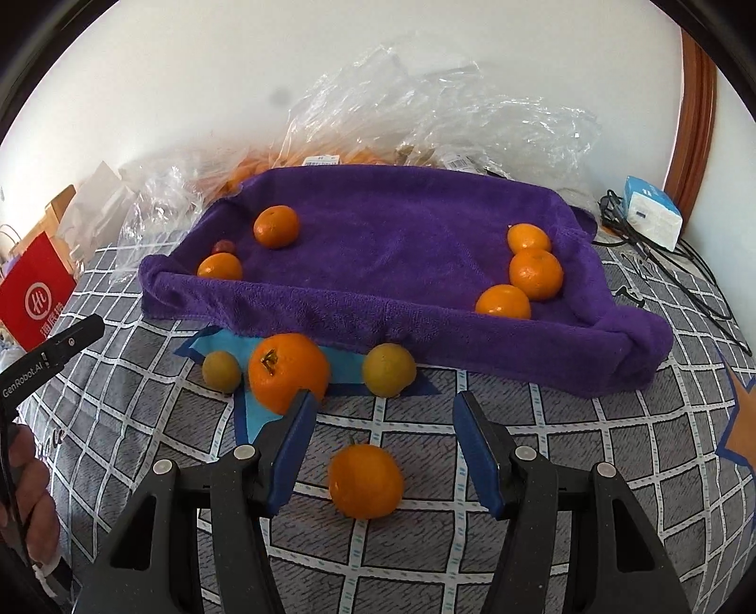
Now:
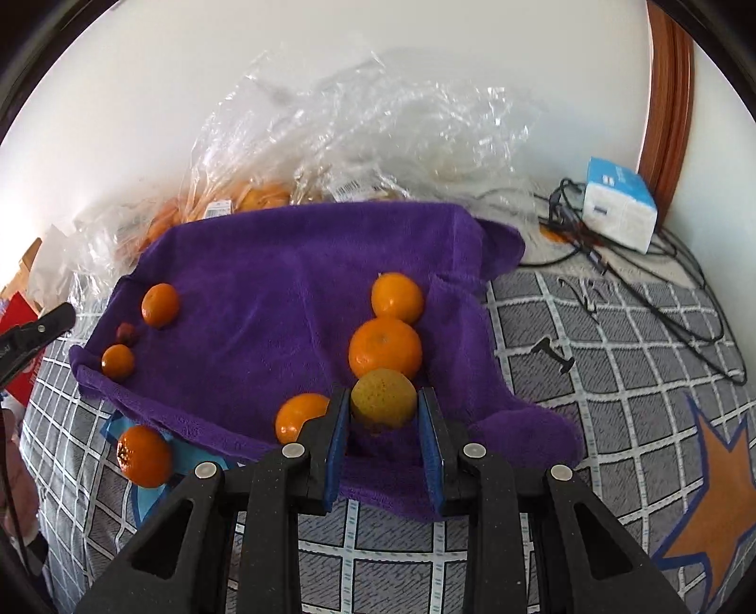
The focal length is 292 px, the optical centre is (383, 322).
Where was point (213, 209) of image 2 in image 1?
[313, 162]
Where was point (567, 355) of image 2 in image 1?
[640, 298]
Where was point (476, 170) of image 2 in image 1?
[550, 171]
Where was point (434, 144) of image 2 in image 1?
[516, 146]
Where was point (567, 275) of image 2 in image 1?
[625, 253]
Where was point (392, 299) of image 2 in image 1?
[531, 239]
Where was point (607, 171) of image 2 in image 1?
[644, 186]
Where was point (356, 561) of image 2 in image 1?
[548, 436]
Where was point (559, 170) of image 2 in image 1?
[601, 184]
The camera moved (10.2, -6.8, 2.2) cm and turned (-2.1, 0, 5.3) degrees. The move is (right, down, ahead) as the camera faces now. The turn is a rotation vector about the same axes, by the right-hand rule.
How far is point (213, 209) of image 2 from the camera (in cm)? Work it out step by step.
In image 1: (313, 162)
Lens distortion: too large to triangulate
Depth ≈ 29.6 cm
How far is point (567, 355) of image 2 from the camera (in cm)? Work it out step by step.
In image 1: (640, 298)
Lens distortion: too large to triangulate
Depth ≈ 15.4 cm
